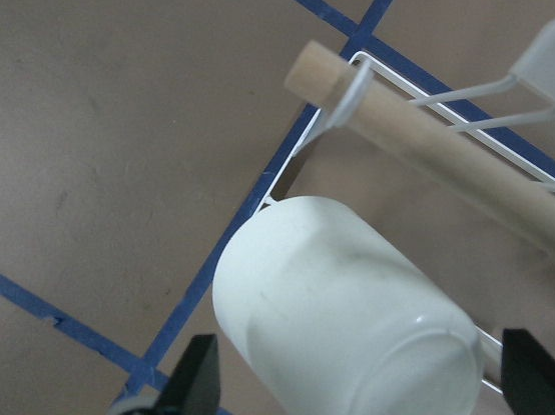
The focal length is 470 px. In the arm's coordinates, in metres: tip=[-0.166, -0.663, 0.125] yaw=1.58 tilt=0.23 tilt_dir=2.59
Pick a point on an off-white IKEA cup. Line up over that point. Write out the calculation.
Off-white IKEA cup: pixel (340, 325)
Going straight down, the gripper lands at: (356, 342)
Gap right in the picture ≈ -0.010 m
Gap up in the picture ≈ 0.013 m
Picture right, in the arm's axes = (cos(yaw), sin(yaw)) = (cos(1.58), sin(1.58)) = (-0.009, 1.000)
Picture up, in the arm's axes = (-sin(yaw), cos(yaw)) = (-1.000, -0.009)
Move = gap right × picture right + gap up × picture up = -0.010 × (-0.009, 1.000) + 0.013 × (-1.000, -0.009) = (-0.013, -0.010) m
Goal = tip + move = (-0.166, -0.663) + (-0.013, -0.010) = (-0.179, -0.673) m
Length of the move = √((-0.013)² + (-0.010)²) = 0.016 m
Lined up before moving (within 0.02 m)? 0.016 < 0.02, so yes
